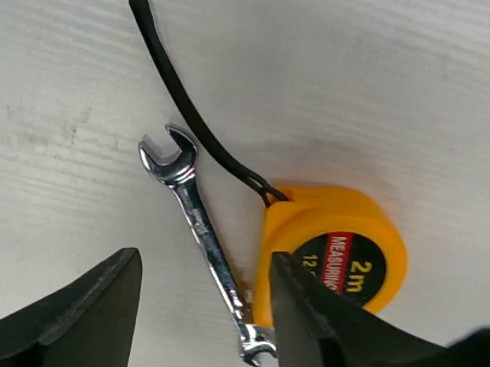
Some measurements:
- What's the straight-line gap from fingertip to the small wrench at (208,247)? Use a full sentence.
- Measured from the fingertips, the small wrench at (208,247) is 41 mm away.
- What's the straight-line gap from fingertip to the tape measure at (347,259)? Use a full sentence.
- Measured from the fingertips, the tape measure at (347,259) is 56 mm away.
